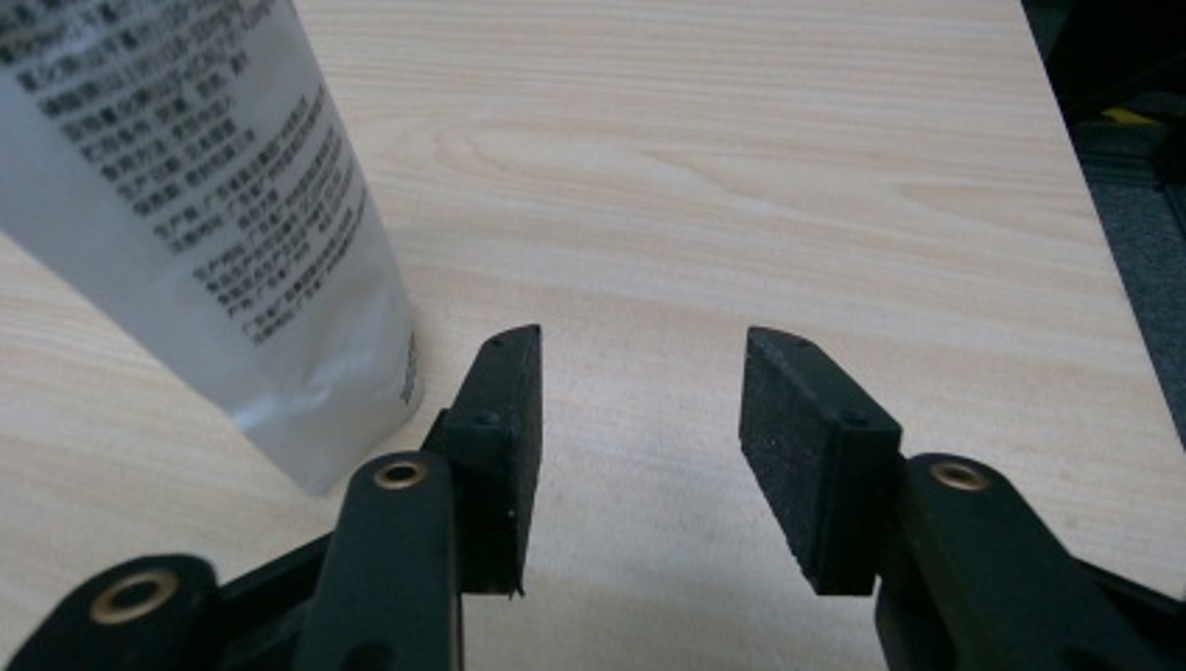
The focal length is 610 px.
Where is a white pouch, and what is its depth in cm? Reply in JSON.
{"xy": [186, 199], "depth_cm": 8.9}
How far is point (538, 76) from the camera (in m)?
0.258
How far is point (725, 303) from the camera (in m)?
0.175
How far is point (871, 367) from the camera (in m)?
0.159
